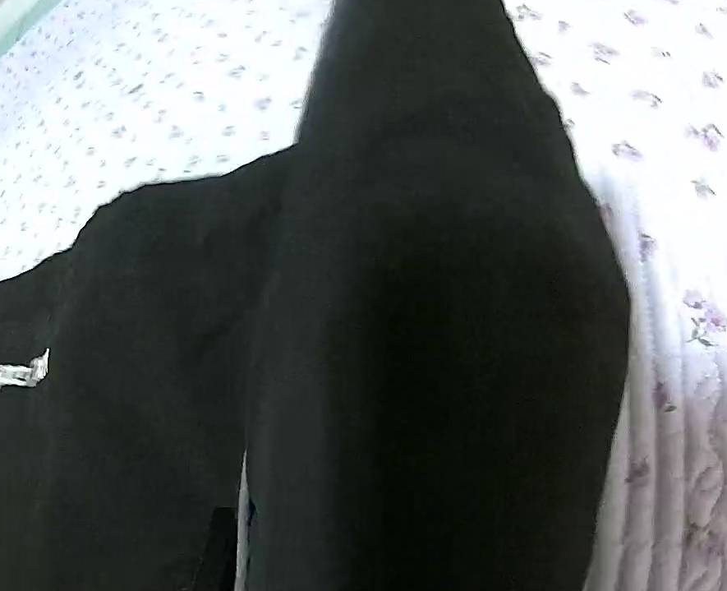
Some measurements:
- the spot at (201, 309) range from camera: 0.154 m
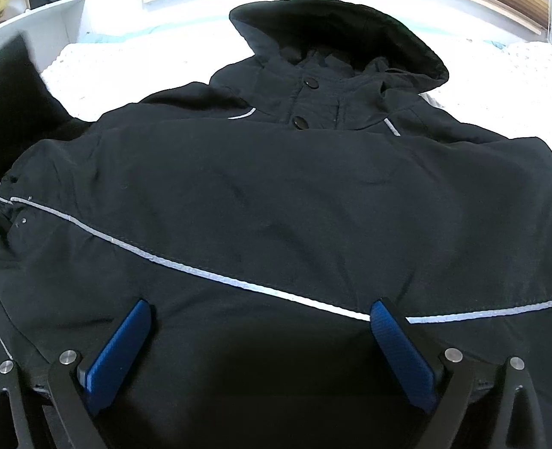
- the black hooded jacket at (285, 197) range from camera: 0.129 m
